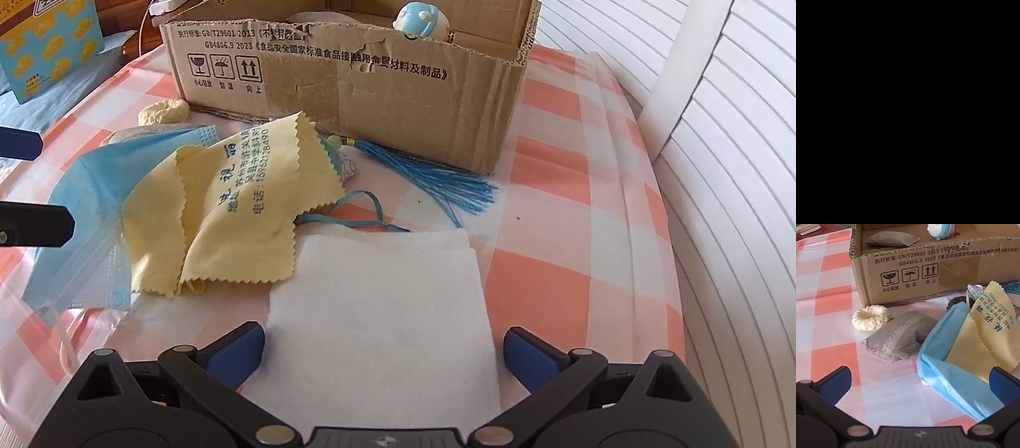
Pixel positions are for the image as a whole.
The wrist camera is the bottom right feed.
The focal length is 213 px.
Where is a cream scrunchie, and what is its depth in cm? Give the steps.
Position in the image: (871, 317)
Edge pixels: (852, 324), (889, 314)
Apparent size = sqrt((889 - 852)**2 + (324 - 314)**2) = 38 px
Real size ~ 4.4 cm
Distance = focal length * real size / apparent size = 213 * 4.4 / 38 = 24.7 cm
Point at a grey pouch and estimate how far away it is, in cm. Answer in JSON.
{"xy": [892, 240], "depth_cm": 33.6}
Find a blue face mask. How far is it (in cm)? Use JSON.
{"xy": [946, 375], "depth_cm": 15.0}
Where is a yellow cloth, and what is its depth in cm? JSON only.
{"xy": [991, 332], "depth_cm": 21.4}
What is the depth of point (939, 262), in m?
0.243
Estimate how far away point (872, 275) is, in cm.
23.0
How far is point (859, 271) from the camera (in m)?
0.220
